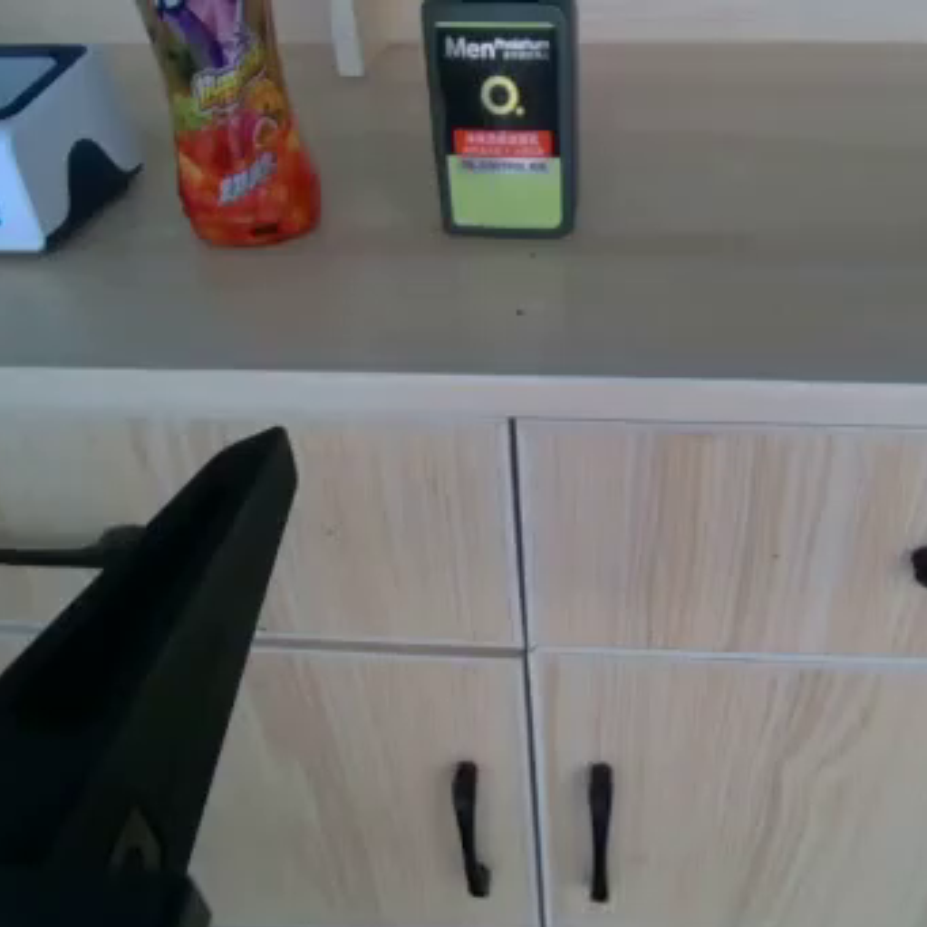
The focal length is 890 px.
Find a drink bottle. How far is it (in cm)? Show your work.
Pixel: (229, 123)
Edge pixels: (172, 130), (291, 103)
Size in the image = sqrt((291 - 172)**2 + (130 - 103)**2) = 122 px
True size ~ 5.1 cm
Distance = focal length * true size / size in the image = 890 * 5.1 / 122 = 37.2 cm
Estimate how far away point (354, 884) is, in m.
0.60
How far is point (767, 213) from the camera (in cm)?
43.7
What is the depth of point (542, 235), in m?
0.41
